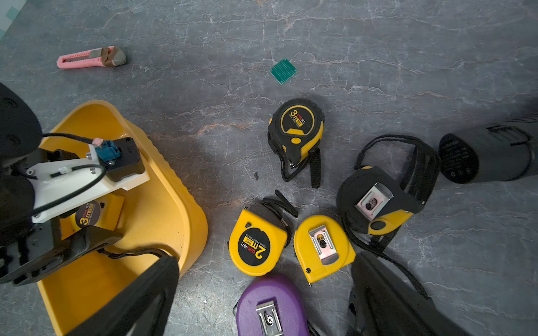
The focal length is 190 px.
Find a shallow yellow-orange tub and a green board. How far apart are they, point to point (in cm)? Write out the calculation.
Shallow yellow-orange tub: pixel (163, 221), depth ≈ 25.7 cm
Green board: pixel (282, 70), depth ≈ 27.5 cm
Offset across the image ≈ 25.9 cm
Depth offset = 27.5 - 25.7 = 1.8 cm
Distance = √(offset across the image² + depth offset²) = √(25.9² + 1.8²) = 26.0 cm
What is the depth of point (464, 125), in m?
0.216
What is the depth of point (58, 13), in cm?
41.7
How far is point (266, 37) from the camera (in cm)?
29.6
